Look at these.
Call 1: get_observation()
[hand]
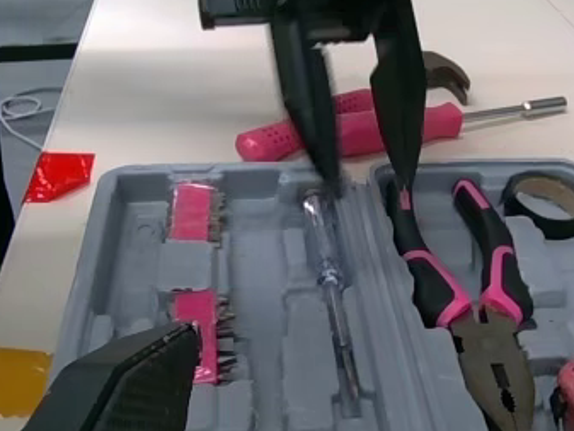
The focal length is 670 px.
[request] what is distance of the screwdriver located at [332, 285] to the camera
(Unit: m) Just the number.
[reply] 0.277
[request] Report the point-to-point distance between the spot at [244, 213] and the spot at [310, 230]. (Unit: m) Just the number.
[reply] 0.036
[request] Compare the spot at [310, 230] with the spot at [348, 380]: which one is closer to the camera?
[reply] spot at [348, 380]
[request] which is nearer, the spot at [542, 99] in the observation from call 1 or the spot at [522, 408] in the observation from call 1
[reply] spot at [522, 408] in the observation from call 1
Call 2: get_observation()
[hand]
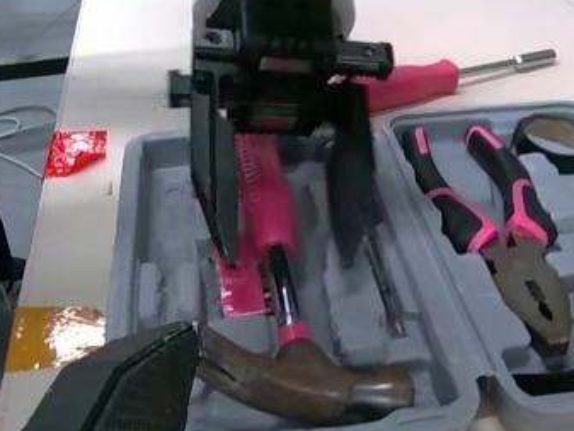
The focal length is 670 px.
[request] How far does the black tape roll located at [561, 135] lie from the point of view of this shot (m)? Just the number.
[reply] 0.341
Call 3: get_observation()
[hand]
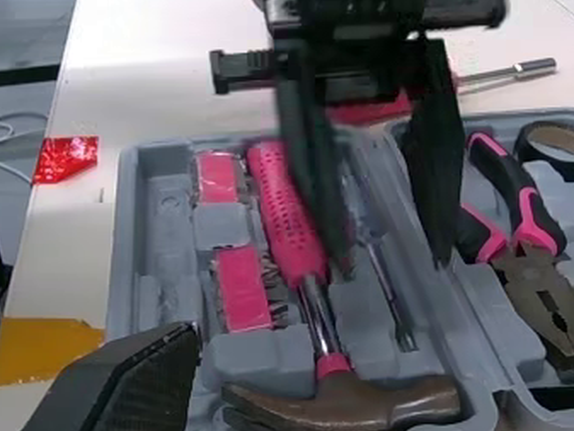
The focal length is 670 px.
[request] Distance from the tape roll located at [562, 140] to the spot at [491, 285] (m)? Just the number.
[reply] 0.128
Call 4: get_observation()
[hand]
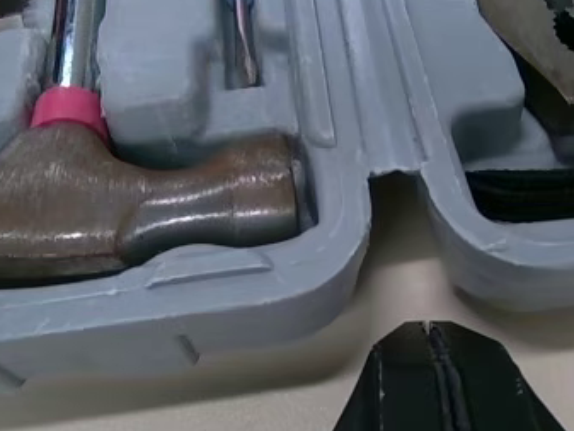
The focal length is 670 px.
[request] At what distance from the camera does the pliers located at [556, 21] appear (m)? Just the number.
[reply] 0.113
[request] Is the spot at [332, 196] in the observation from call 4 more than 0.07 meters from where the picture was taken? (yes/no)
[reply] Yes
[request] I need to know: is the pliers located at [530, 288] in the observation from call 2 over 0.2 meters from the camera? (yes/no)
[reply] Yes
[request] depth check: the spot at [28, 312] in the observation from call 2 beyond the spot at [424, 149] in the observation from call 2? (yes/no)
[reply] No
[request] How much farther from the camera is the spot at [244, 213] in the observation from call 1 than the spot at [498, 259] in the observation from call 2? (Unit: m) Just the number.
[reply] 0.061
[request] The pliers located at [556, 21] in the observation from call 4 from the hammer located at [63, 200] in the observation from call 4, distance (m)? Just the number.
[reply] 0.086
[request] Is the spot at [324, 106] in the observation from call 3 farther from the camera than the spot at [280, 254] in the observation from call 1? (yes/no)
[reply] No
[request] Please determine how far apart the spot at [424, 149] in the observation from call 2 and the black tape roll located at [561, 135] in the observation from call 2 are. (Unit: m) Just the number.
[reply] 0.077
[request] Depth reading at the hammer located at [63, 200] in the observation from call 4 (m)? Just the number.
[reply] 0.103
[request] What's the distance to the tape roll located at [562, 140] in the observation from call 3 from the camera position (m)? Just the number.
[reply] 0.336
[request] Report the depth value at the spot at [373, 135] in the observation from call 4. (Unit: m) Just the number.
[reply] 0.102
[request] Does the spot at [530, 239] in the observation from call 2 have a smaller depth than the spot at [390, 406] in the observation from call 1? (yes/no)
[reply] No
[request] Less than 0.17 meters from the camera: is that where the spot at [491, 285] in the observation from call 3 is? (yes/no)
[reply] No
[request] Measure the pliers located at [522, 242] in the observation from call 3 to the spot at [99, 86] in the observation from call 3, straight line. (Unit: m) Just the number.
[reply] 0.287
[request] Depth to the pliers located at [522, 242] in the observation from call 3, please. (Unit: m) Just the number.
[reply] 0.266
